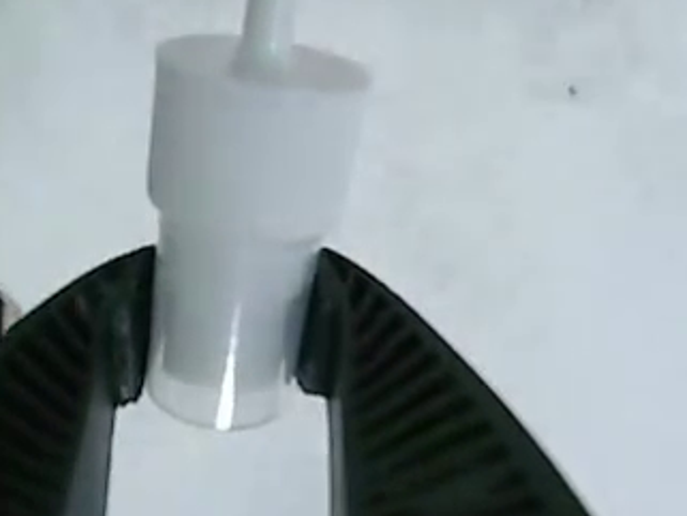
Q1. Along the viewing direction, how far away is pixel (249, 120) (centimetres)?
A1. 11.9 centimetres

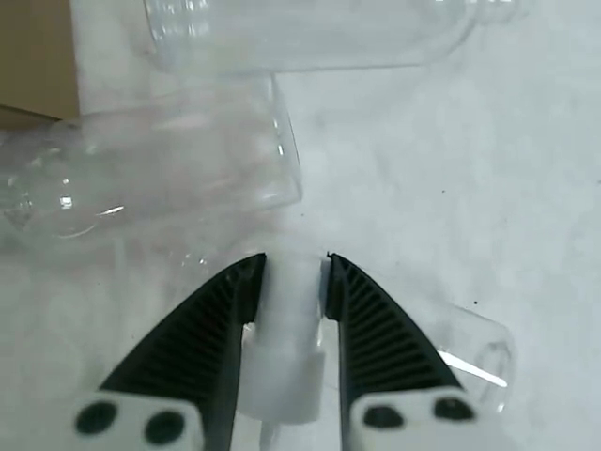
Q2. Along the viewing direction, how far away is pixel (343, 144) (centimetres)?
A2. 15.2 centimetres

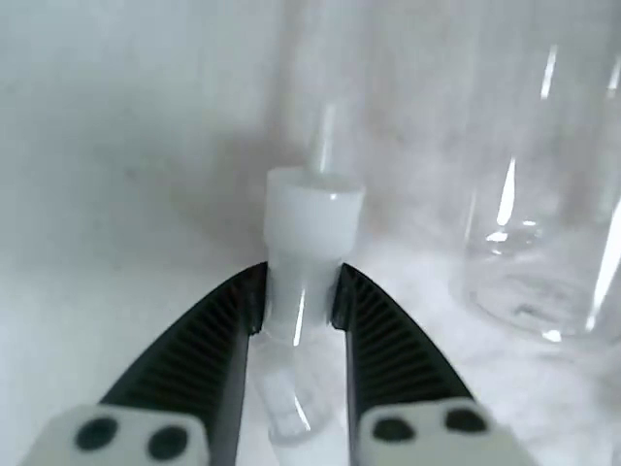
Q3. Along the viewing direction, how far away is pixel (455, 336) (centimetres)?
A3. 15.9 centimetres

